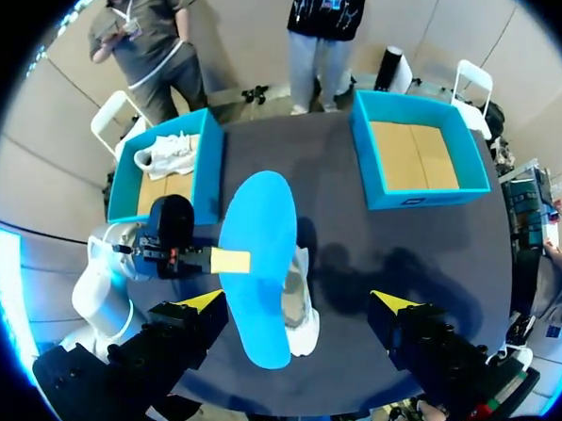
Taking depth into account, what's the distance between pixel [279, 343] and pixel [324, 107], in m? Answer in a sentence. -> Pixel [324, 107] lies at a distance from pixel [279, 343] of about 1.621 metres.
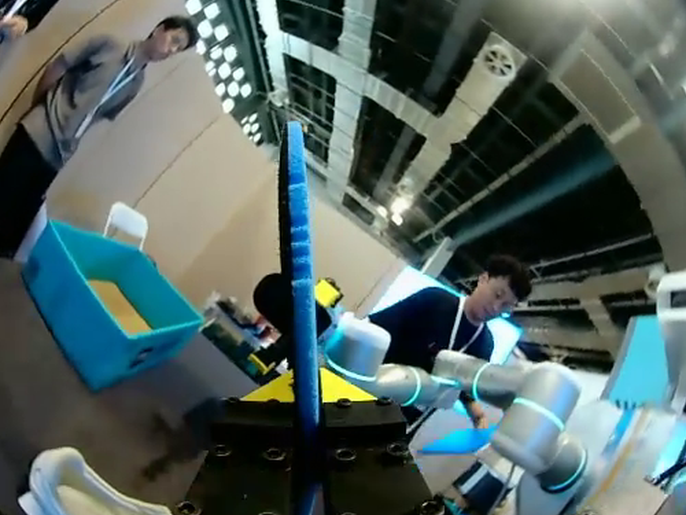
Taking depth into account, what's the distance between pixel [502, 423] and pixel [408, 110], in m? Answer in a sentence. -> Pixel [408, 110] lies at a distance from pixel [502, 423] of about 4.097 metres.
